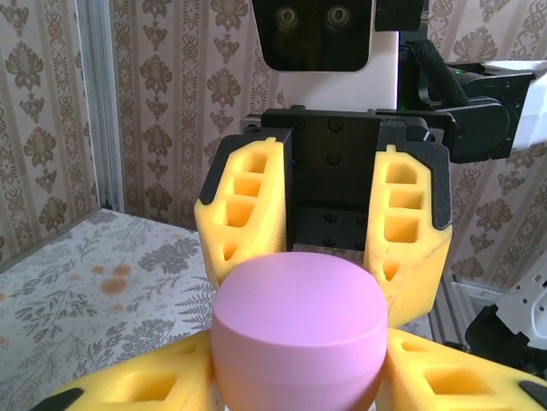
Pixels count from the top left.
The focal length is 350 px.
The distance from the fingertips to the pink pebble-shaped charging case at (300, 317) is 1.0in.
